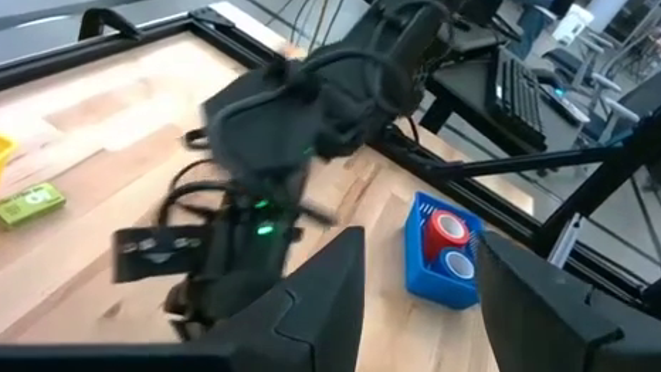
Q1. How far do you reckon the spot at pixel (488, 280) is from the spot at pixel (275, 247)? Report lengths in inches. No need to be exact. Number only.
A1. 9

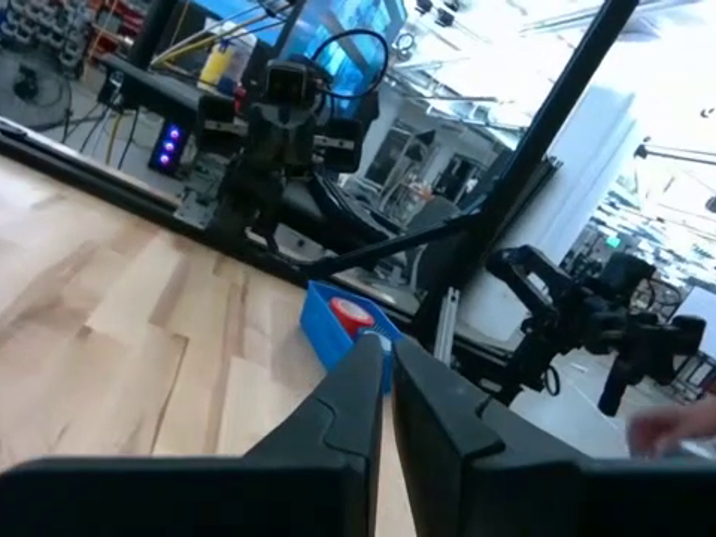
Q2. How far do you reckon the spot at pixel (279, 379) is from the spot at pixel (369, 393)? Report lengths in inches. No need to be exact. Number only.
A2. 16

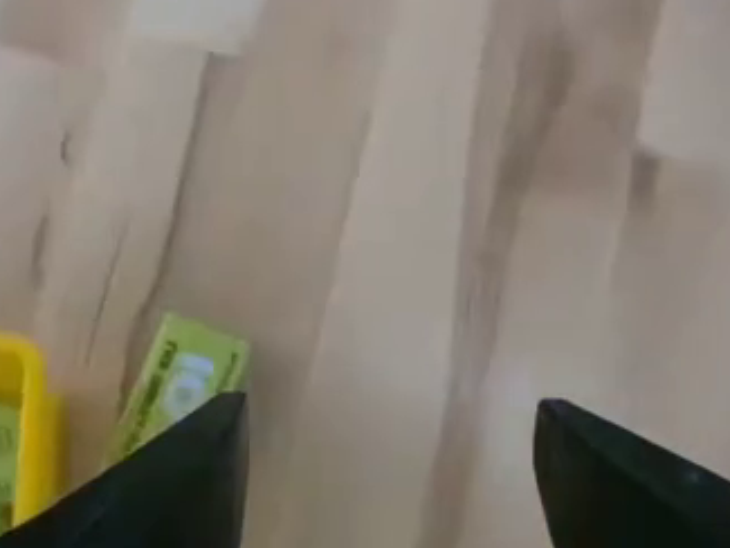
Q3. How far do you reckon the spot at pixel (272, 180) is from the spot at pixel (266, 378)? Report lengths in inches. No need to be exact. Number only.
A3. 3

